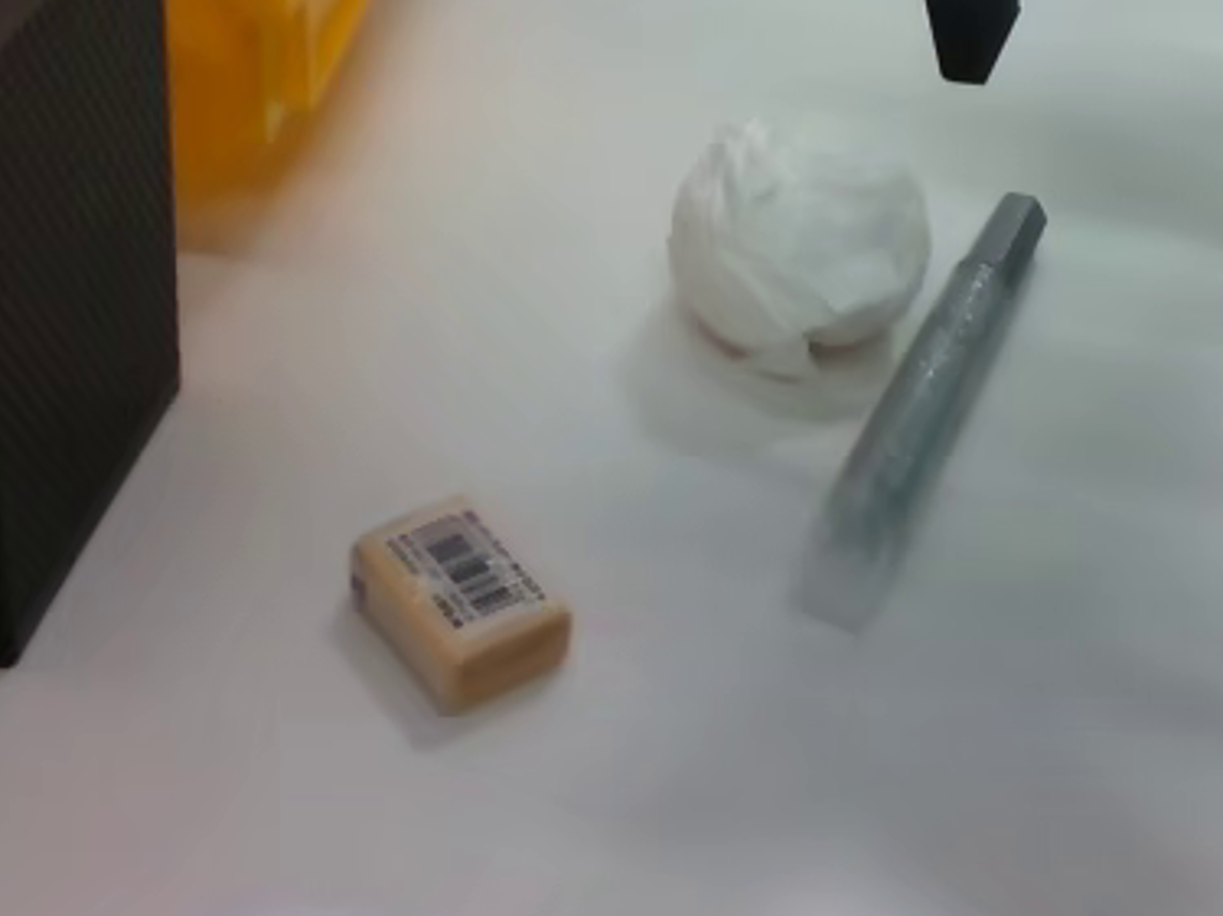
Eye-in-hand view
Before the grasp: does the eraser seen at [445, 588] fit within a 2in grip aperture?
yes
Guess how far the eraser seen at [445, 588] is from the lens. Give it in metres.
Looks like 0.31m.
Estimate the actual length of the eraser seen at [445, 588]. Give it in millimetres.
It's about 34mm long.
